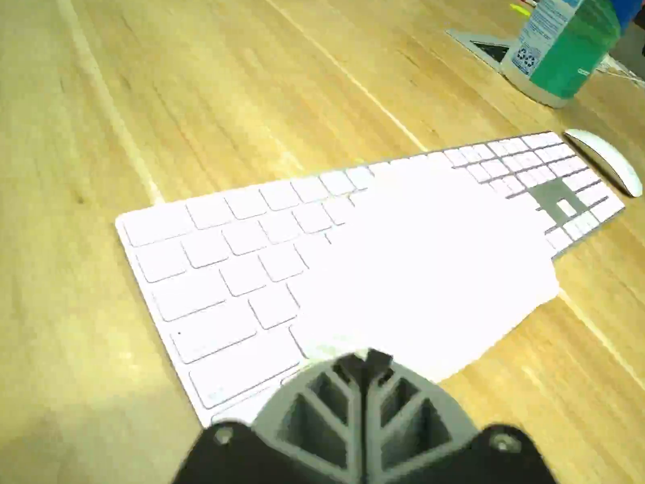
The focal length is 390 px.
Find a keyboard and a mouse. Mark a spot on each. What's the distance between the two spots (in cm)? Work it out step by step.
Keyboard: at (222, 264), depth ≈ 16.8 cm
Mouse: at (592, 147), depth ≈ 41.8 cm
Gap in the image plane ≈ 33.8 cm
Depth gap = 41.8 - 16.8 = 25.0 cm
Total distance = sqrt(gap in the image plane^2 + depth gap^2) = sqrt(33.8^2 + 25.0^2) = 42.0 cm
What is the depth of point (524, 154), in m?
0.35
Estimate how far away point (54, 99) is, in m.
0.20
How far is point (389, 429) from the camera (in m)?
0.09
